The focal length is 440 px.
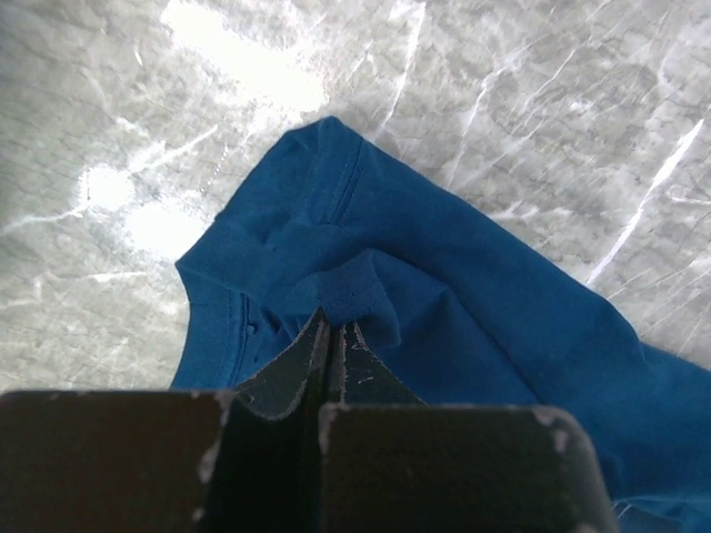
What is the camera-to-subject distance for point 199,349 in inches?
7.89

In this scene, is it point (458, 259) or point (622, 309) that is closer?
point (458, 259)

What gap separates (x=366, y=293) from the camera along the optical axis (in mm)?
143

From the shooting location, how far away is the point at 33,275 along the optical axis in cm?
18.9

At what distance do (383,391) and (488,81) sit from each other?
14.6 cm

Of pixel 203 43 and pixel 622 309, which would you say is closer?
pixel 203 43

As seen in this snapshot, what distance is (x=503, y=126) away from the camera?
0.182 metres

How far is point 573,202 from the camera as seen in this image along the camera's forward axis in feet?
0.633

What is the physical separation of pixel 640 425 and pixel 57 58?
0.292m

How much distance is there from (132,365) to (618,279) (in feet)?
0.768

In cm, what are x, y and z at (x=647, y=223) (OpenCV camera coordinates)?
(13.5, -2.1, 19.8)

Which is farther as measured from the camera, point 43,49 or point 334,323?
point 43,49

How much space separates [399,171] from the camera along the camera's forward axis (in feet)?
0.554

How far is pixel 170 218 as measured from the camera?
185 mm

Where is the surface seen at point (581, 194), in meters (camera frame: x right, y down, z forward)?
(0.101, -0.033, 0.192)

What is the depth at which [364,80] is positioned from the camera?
0.173 meters

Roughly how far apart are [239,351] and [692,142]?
221mm

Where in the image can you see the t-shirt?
(467, 311)
